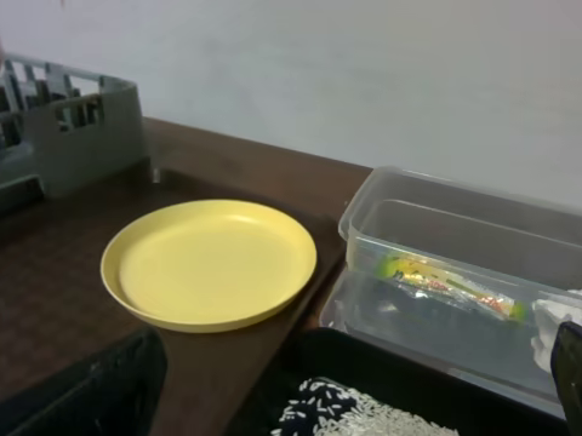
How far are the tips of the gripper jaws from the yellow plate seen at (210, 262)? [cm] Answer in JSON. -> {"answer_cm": 31.0}
